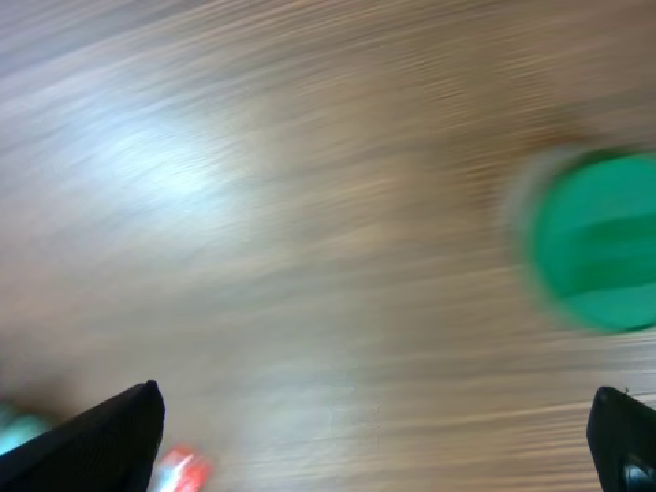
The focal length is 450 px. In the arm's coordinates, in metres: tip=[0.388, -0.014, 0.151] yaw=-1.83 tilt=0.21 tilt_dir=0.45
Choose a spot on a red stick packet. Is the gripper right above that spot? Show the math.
Red stick packet: pixel (178, 469)
Spot straight below the gripper: (415, 230)
Error right in the image ~ -0.173 m
Error up in the image ~ -0.193 m
Image right, in the arm's axes = (cos(yaw), sin(yaw)) = (cos(-1.83), sin(-1.83)) = (-0.256, -0.967)
Image up, in the arm's axes = (-sin(yaw), cos(yaw)) = (0.967, -0.256)
Move = error right * image right + error up * image up = -0.173 * (-0.256, -0.967) + (-0.193) * (0.967, -0.256) = (-0.142, 0.217) m
Target = tip + move = (0.388, -0.014) + (-0.142, 0.217) = (0.246, 0.203) m
Distance to move = sqrt((-0.142)**2 + 0.217**2) = 0.259 m
Lined up (within 0.02 m)? 0.259 >= 0.02, so no
